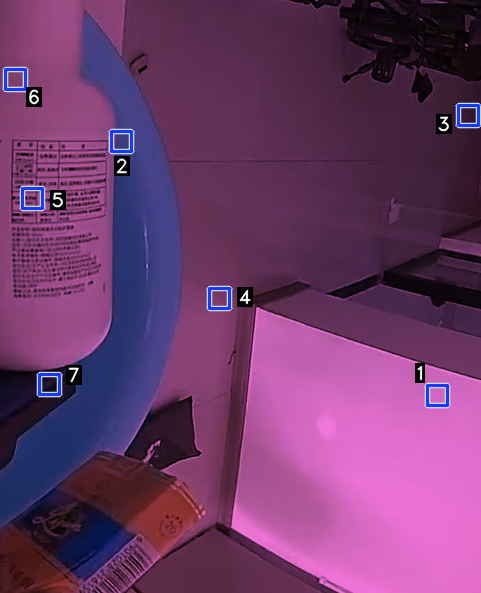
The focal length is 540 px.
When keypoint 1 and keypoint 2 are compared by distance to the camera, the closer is keypoint 2.
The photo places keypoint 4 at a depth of 168.6 centimeters.
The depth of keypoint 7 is 10.6 centimeters.
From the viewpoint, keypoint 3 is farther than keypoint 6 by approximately 293.6 centimeters.
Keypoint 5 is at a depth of 9.2 centimeters.
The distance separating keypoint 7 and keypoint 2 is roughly 14.5 centimeters.
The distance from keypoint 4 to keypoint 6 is 160.0 centimeters.
